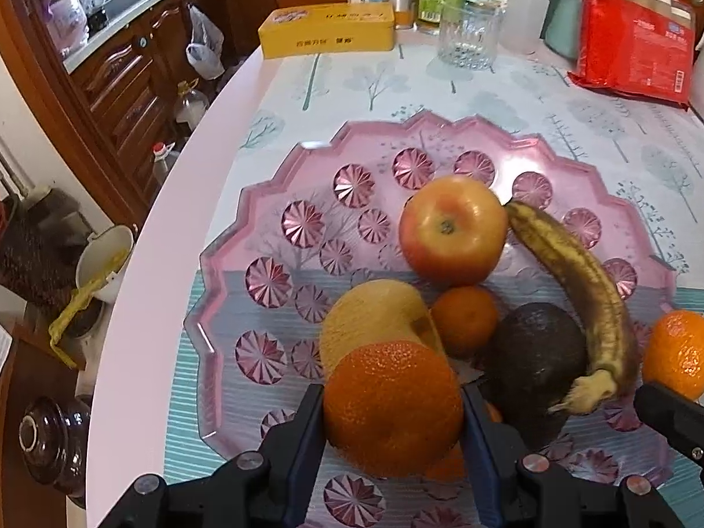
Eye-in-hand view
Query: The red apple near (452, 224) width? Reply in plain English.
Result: Edge to edge, the red apple near (452, 224) spans 0.06 meters.
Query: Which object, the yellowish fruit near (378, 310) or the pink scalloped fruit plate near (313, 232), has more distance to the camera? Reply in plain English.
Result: Seen from the camera, of the yellowish fruit near (378, 310) and the pink scalloped fruit plate near (313, 232) the further one is the pink scalloped fruit plate.
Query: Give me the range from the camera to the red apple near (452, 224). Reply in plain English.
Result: Relative to the camera, the red apple near (452, 224) sits at a depth of 0.19 meters.
